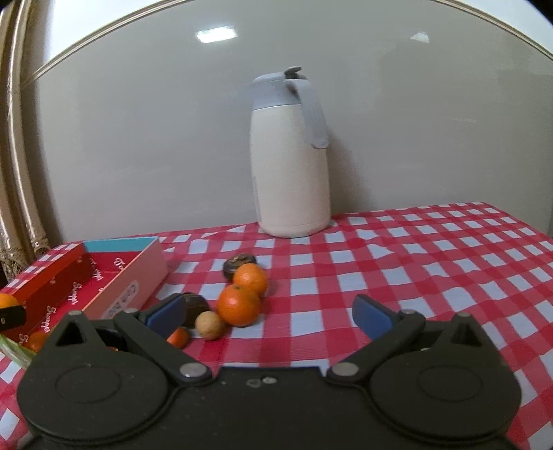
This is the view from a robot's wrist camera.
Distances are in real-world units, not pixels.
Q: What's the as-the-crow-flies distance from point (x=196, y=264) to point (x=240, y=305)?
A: Approximately 166 mm
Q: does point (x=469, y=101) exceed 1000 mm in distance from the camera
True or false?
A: False
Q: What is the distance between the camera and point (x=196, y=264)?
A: Approximately 370 mm
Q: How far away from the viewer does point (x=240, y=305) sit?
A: Approximately 227 mm
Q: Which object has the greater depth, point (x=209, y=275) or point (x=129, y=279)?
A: Point (x=209, y=275)
